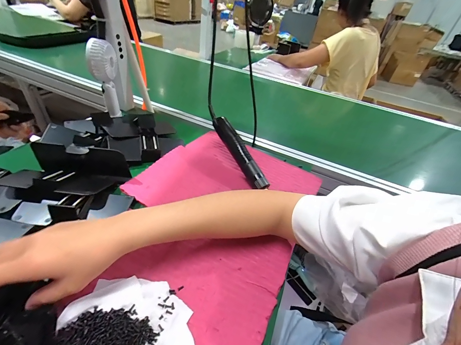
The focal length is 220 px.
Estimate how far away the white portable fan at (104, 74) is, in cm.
55.7
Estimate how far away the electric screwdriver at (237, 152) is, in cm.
48.6
